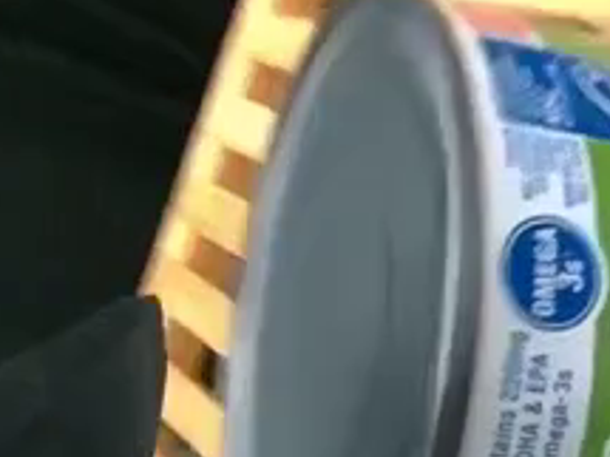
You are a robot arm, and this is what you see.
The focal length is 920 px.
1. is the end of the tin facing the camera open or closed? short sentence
It's closed, with a plain grey metal end.
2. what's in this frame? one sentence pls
A close, blurry wrist-camera view of a tin with a white, green and blue omega-3 label, next to a light slatted or woven surface, with a dark area on the left.
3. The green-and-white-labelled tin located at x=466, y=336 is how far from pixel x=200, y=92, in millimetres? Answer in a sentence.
distance from pixel x=200, y=92 to the green-and-white-labelled tin located at x=466, y=336 is roughly 1184 mm
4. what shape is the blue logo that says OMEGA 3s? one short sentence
It's a round badge.
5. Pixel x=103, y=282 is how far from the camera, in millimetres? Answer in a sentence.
The z-distance from the camera to pixel x=103, y=282 is 1202 mm.
